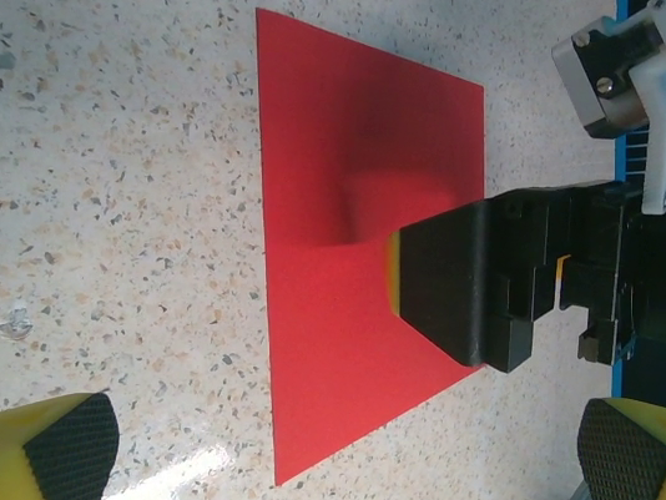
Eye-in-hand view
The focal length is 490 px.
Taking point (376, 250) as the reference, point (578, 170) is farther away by 0.24 m.
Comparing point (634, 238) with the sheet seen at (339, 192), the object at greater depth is the sheet seen at (339, 192).
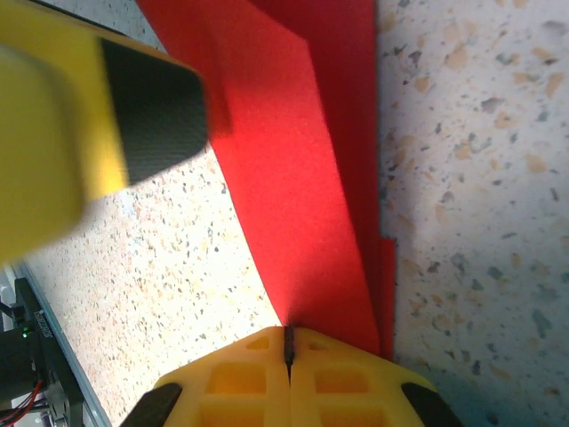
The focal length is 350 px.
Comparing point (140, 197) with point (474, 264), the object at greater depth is point (140, 197).
